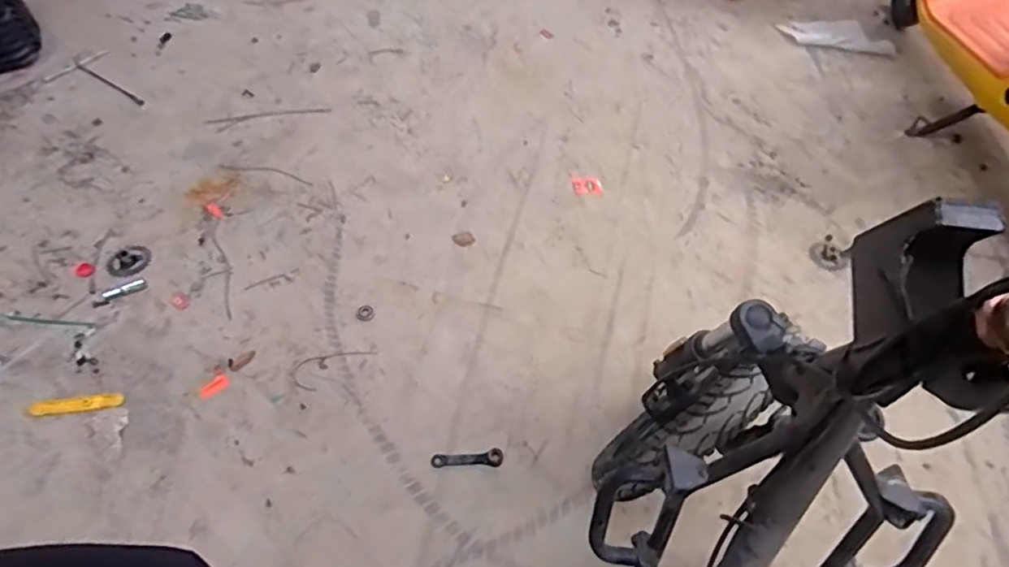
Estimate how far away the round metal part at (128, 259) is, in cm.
127.9
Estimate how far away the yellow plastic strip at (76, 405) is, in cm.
108.2
